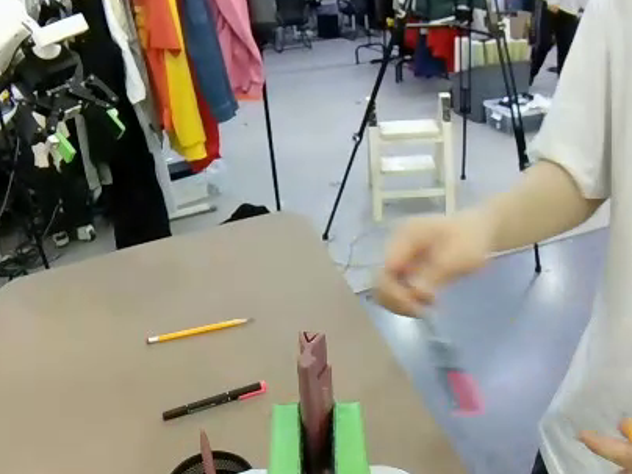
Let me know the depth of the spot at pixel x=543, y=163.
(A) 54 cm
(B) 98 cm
A

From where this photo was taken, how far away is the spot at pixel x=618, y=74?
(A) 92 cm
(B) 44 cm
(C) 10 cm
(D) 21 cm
B

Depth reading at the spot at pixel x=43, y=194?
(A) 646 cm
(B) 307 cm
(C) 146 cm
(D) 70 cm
B

